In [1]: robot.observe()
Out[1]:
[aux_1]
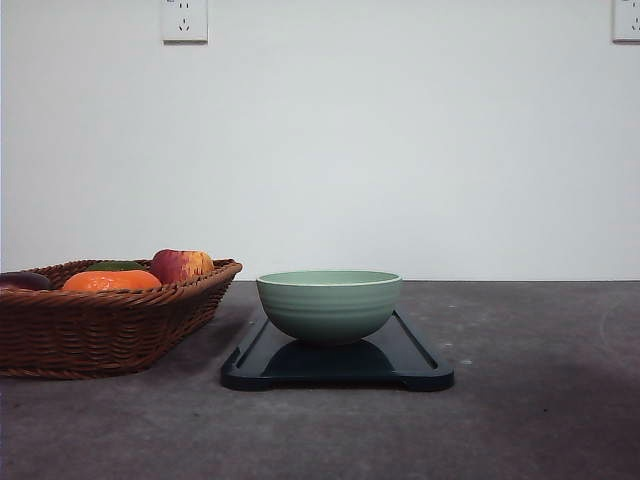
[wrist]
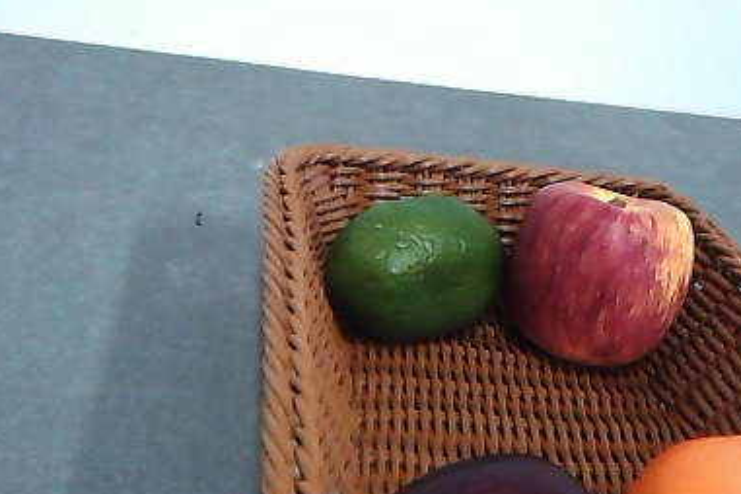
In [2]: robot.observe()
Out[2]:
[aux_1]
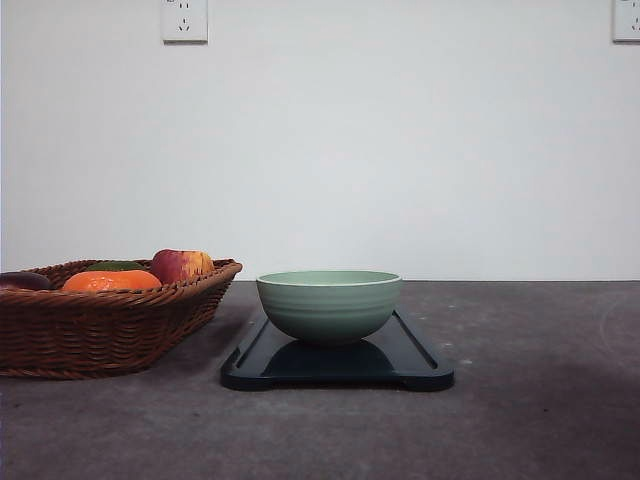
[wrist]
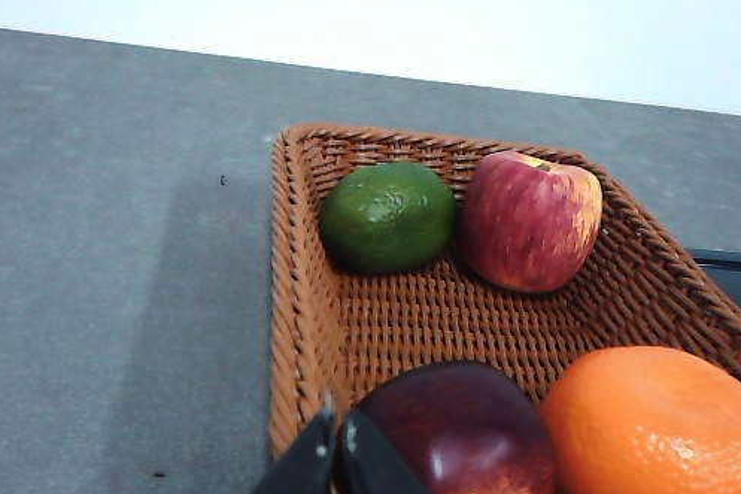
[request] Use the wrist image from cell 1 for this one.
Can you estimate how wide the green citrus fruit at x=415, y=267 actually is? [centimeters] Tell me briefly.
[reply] 7.4 centimeters or so.
